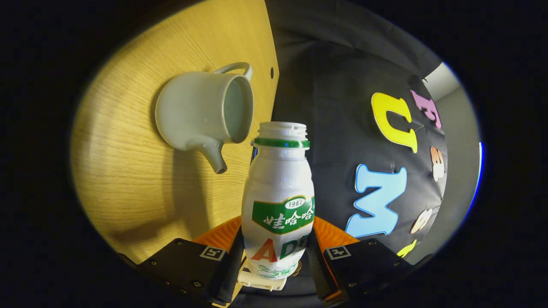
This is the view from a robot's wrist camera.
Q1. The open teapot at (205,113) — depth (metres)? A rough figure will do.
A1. 0.07 m

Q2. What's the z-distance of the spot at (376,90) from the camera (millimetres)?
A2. 422 mm

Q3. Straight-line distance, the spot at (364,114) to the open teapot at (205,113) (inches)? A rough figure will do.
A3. 22 in

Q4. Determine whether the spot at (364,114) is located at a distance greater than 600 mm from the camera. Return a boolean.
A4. False

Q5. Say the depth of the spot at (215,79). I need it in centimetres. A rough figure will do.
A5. 6 cm

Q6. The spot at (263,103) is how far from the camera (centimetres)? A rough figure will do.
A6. 41 cm

